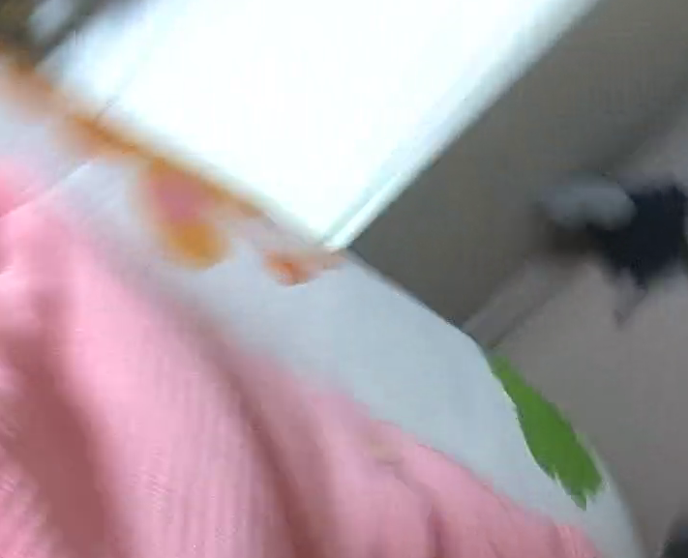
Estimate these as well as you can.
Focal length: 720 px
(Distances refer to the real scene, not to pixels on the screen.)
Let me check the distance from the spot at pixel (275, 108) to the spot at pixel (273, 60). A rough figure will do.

0.06 m

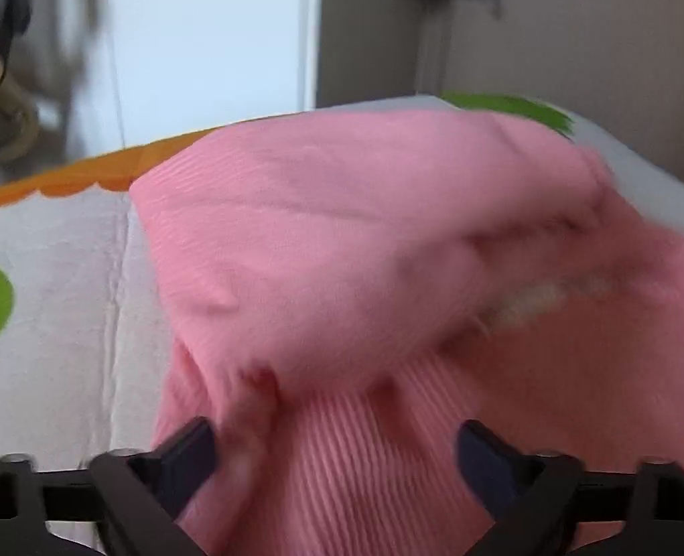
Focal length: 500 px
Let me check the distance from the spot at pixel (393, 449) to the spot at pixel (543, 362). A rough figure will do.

0.08 m

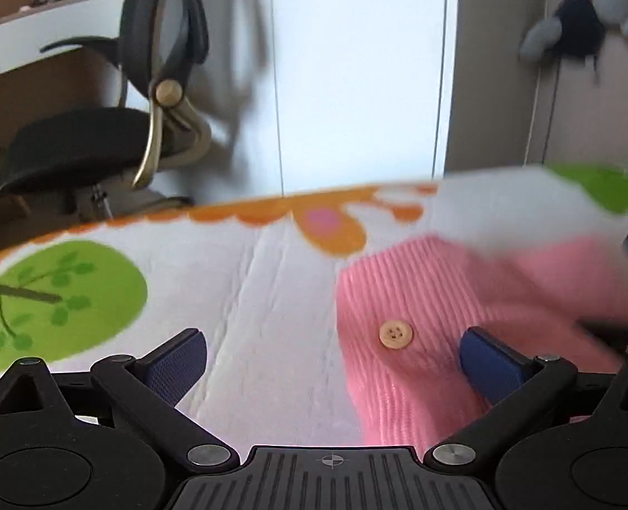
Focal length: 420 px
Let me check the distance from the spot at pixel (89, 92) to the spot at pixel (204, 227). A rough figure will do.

1.55 m

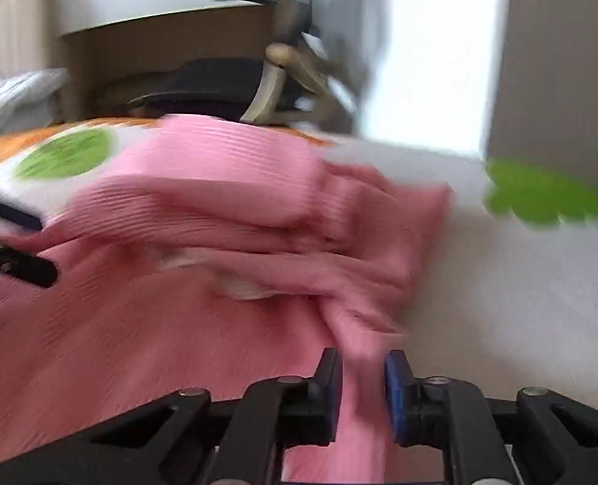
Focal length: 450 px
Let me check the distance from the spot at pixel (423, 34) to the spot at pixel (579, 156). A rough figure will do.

0.36 m

